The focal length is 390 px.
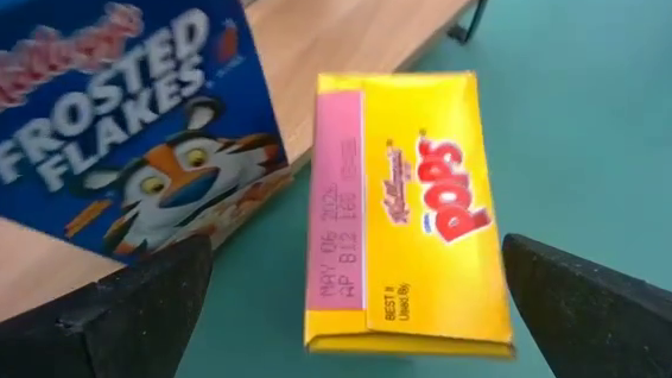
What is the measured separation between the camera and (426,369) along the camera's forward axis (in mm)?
184

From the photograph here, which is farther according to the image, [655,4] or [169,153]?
[655,4]

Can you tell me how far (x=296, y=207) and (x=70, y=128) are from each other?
0.473ft

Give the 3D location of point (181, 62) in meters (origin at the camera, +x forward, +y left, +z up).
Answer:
(0.084, 0.035, 0.028)

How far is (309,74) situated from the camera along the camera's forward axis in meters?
0.201

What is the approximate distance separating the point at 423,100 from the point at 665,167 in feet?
0.687

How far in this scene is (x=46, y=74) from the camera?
67 mm

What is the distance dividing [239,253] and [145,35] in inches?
5.85

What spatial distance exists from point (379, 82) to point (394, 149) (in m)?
0.020

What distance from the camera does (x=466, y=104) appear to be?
0.098 meters

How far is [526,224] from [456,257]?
0.152m

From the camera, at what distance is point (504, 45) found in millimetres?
261

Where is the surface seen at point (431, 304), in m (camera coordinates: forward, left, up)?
(0.079, -0.019, -0.023)

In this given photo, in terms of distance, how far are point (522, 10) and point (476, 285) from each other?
0.264 meters

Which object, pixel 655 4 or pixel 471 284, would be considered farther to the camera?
pixel 655 4

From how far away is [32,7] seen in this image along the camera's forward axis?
0.059m

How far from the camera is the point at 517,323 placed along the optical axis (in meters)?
0.191

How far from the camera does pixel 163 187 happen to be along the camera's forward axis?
0.374ft

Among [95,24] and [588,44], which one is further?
[588,44]

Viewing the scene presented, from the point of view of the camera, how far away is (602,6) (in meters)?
0.273

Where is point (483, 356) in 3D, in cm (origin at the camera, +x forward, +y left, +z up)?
(7.9, -3.0, -3.4)

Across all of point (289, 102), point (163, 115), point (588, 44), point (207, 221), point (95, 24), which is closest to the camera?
point (95, 24)

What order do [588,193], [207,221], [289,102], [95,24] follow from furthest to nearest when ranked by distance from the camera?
[588,193] → [289,102] → [207,221] → [95,24]
